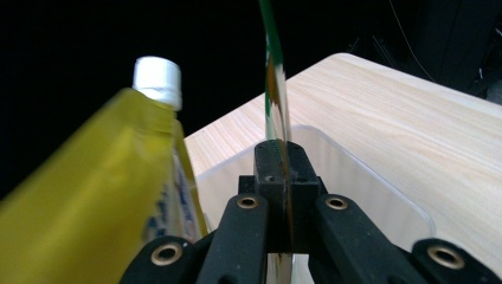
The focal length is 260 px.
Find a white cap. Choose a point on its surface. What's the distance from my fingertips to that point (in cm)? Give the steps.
Where the fingertips would meet: pixel (271, 157), depth: about 11.2 cm
White cap: pixel (158, 73), depth: about 11.8 cm
Ahead = object depth - fingertip depth = 11.8 - 11.2 = 0.6 cm
Right of the fingertips: about -5.1 cm
Down from the fingertips: about -3.8 cm
Distance = sqrt(ahead^2 + right^2 + down^2) = sqrt(0.6^2 + (-5.1)^2 + (-3.8)^2) = 6.4 cm
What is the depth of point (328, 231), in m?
0.062
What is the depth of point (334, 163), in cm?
21.2
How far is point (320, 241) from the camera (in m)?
0.070
